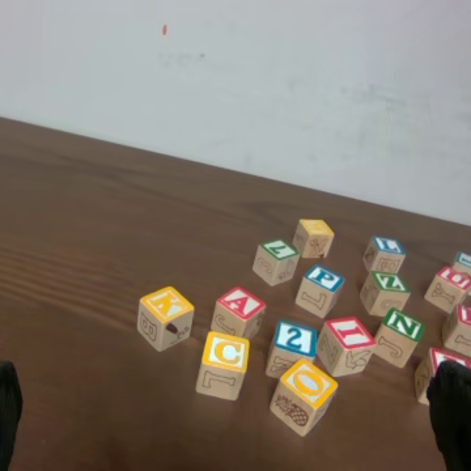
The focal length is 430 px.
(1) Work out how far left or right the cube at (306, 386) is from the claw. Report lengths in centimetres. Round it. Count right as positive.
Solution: +6
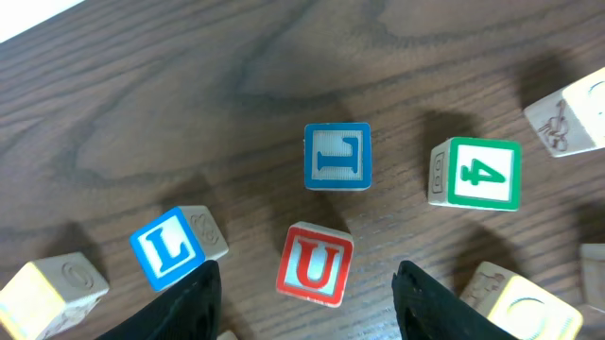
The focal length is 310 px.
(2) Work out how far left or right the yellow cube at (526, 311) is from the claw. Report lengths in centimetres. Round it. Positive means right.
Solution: +9
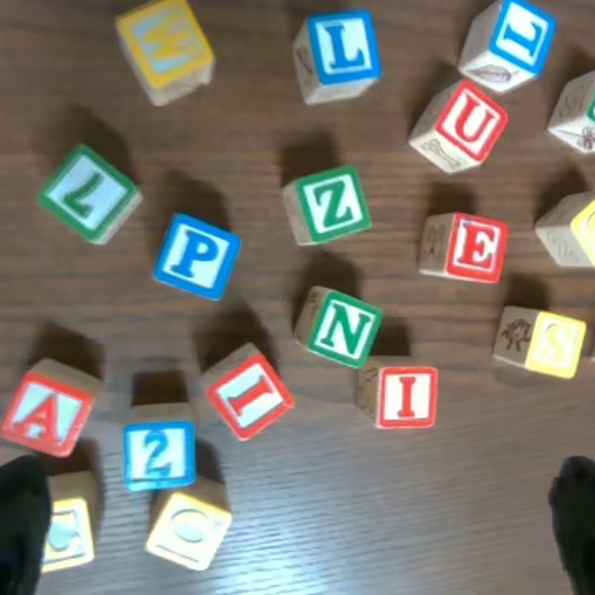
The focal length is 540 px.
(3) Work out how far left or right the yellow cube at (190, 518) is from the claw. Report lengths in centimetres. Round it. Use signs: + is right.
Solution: -5
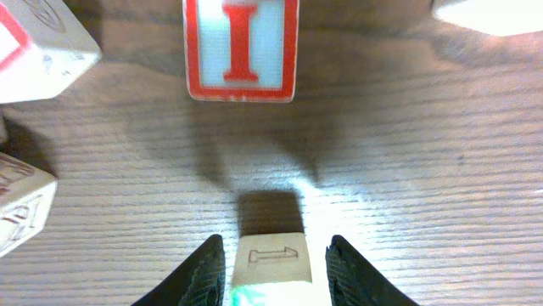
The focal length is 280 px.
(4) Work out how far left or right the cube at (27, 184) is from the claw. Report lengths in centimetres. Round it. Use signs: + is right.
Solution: -9
